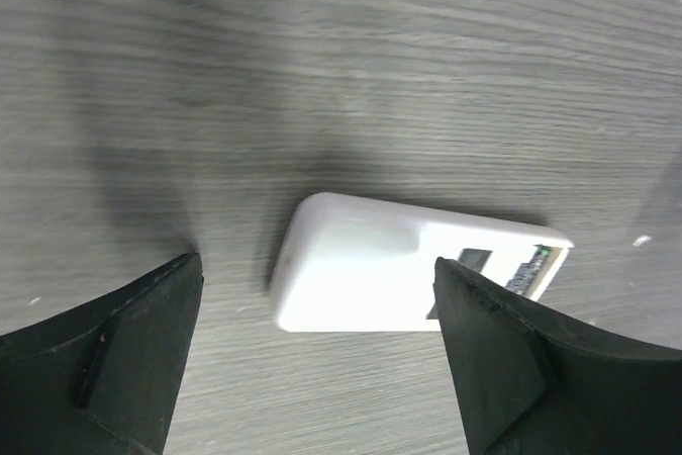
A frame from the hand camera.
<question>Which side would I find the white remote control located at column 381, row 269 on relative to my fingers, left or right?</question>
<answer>right</answer>
